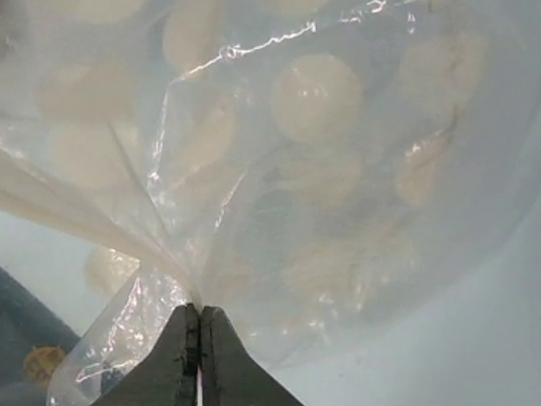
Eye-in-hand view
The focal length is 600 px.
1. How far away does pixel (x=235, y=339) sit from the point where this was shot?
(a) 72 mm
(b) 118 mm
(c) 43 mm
(b) 118 mm
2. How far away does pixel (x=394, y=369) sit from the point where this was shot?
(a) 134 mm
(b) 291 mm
(b) 291 mm
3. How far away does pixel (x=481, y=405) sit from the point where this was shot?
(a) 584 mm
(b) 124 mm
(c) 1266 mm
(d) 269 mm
(d) 269 mm
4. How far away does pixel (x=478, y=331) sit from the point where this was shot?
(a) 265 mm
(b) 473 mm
(a) 265 mm
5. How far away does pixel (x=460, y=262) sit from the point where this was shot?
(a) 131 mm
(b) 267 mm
(b) 267 mm
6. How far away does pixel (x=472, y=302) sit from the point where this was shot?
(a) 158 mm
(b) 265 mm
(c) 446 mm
(b) 265 mm
